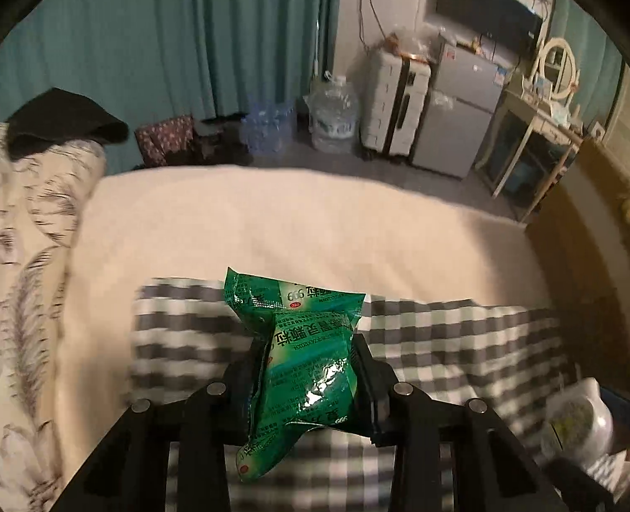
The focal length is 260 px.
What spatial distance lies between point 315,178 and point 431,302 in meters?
0.148

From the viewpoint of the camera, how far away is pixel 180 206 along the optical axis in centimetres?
20.4

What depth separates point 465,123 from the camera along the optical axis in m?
1.095

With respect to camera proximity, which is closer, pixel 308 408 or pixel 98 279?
pixel 308 408

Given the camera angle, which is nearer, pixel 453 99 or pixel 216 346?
pixel 216 346

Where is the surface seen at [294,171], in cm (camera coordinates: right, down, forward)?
(-2.0, -8.1, 23.8)

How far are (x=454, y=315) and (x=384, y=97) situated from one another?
4.204 feet

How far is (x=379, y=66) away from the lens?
3.148 ft

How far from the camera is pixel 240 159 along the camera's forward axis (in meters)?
1.259

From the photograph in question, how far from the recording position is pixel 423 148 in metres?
1.279

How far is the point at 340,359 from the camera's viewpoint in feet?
0.303

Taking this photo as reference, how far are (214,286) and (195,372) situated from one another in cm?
5.1

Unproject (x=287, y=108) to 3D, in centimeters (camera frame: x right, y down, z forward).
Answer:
(-15.2, -86.9, 132.8)

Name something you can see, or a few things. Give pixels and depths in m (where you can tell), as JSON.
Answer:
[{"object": "grey-and-white checked cloth", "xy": [444, 336], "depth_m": 0.142}, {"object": "crinkled green foil packet", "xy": [306, 336], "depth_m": 0.100}, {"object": "patterned quilt", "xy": [21, 240]}]

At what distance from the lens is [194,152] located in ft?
3.781

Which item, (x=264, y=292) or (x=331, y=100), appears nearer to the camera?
(x=264, y=292)

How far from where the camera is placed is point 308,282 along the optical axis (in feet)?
0.560

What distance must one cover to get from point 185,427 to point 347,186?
220mm
